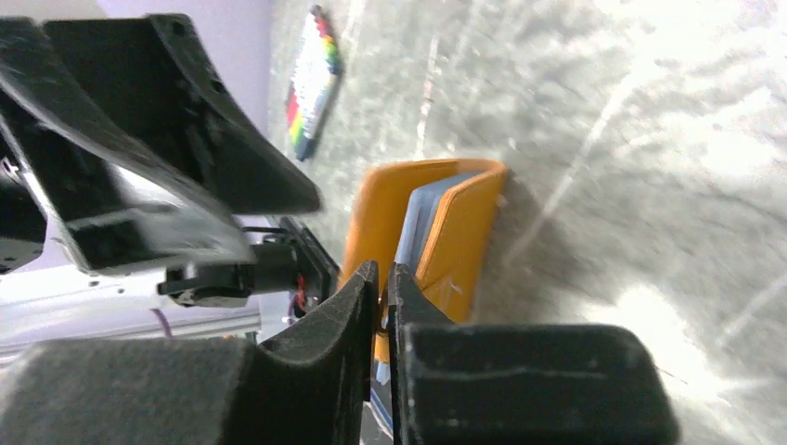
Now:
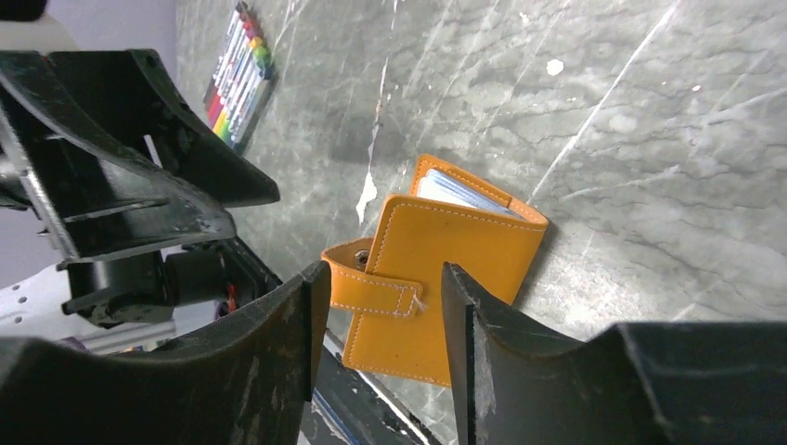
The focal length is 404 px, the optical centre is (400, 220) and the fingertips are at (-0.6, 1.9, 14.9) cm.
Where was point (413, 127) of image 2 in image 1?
[460, 97]
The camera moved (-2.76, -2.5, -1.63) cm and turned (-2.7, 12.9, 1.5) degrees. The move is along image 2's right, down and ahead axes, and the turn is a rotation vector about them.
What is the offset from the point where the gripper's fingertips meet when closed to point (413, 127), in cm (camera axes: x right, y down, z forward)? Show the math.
Match in image 1: (460, 97)
Lens distortion: small
Without the rotation = (460, 97) rotated by (2.7, -12.9, -1.5) degrees = (365, 76)
Shift in y = 76 − 127 = -51 px
Pixels from centre = 76 − 220 = -144 px
Depth = (focal length × move down − pixels from centre × move ahead) ÷ shift = (404 × (-2.5) − (-144) × (-1.63)) ÷ (-51) = (-1010 − 234.72) ÷ (-51) = -1244.72 ÷ (-51) = 24.4 cm
Right of the camera = (x − centre x) × depth ÷ focal length = (413 − 400) × 24.4 ÷ 404 = 0.8 cm
Down from the camera = (y − centre y) × depth ÷ focal length = (127 − 220) × 24.4 ÷ 404 = -5.6 cm
Offset = (right, down, depth) − fingertips = (0.8, -5.6, 24.4) − (-0.6, 1.9, 14.9) = (1.4, -7.5, 9.5) cm
Between the fingers? no
